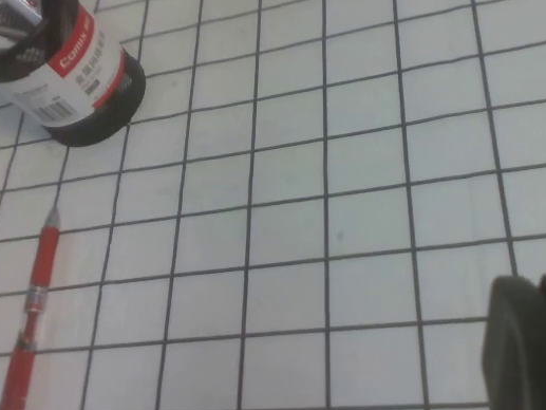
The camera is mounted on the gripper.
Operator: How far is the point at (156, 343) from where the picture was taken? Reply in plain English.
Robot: The depth of the point at (156, 343) is 366 millimeters.
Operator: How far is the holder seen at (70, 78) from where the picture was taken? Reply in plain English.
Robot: The depth of the holder seen at (70, 78) is 409 millimeters.
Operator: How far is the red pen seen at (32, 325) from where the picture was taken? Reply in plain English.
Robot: The depth of the red pen seen at (32, 325) is 401 millimeters.
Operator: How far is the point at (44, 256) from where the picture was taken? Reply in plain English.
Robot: The depth of the point at (44, 256) is 419 millimeters.
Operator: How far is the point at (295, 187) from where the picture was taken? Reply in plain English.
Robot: The depth of the point at (295, 187) is 378 millimeters.
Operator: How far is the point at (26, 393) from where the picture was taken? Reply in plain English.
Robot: The depth of the point at (26, 393) is 382 millimeters.
